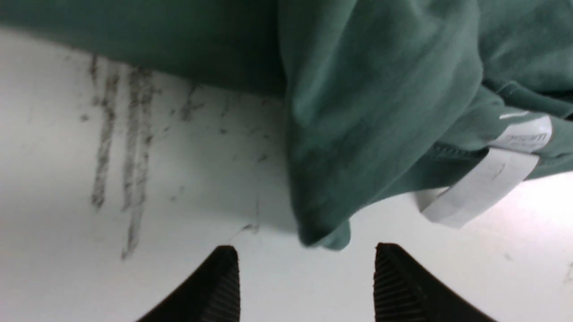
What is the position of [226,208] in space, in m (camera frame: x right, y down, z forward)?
(-0.028, 0.016, 0.165)

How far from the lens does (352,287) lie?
17.0 cm

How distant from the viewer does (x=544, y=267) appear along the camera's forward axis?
188 mm

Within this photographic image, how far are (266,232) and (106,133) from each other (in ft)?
0.24

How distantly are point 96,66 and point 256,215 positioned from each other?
82 millimetres

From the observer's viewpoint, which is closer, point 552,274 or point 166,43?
point 166,43

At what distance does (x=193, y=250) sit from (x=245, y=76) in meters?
0.07

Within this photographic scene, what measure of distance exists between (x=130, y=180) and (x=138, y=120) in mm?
24

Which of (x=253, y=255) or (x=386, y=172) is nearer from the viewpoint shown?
(x=386, y=172)

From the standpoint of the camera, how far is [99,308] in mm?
157

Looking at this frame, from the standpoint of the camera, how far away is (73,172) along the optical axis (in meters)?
0.15

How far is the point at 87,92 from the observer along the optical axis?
0.496 ft

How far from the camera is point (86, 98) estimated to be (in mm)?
152

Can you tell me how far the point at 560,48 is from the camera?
0.532 feet

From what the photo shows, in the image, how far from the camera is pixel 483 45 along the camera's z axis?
0.16 meters

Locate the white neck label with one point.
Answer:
(483, 183)

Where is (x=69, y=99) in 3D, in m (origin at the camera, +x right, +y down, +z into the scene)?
(-0.083, -0.026, 0.151)
